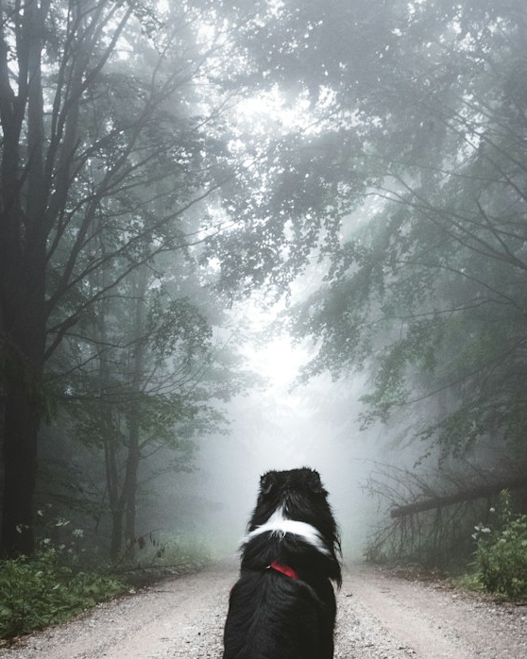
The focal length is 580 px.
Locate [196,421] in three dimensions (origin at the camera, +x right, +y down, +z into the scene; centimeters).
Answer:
(-190, 270, 1655)

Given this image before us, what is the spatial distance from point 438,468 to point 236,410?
35.6m

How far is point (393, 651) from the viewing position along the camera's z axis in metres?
4.72

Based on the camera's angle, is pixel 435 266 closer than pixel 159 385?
Yes

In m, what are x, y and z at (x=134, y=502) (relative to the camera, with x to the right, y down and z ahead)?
(-3.93, 5.35, 17.45)

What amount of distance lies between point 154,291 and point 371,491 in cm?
804

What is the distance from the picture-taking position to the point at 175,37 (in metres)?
12.5

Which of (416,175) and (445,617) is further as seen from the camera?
(416,175)

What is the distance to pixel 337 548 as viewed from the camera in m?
4.09

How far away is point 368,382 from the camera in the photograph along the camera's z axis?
1658 cm

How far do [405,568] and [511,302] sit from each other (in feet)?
21.0

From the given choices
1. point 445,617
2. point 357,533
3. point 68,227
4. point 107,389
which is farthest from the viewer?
point 357,533

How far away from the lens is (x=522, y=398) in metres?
12.1

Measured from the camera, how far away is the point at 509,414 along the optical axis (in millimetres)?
11955

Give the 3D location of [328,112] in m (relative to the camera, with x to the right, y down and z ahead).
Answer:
(1.36, -4.44, 12.40)

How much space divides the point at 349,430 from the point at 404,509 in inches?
926

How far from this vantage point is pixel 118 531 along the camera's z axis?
47.2 feet

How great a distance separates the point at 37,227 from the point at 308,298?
8091 millimetres

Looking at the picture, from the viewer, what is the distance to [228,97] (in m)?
12.4

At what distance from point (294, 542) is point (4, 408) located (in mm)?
8950

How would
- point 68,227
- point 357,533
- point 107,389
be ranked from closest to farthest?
point 107,389
point 68,227
point 357,533

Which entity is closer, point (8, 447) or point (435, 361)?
point (8, 447)

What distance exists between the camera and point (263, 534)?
357cm
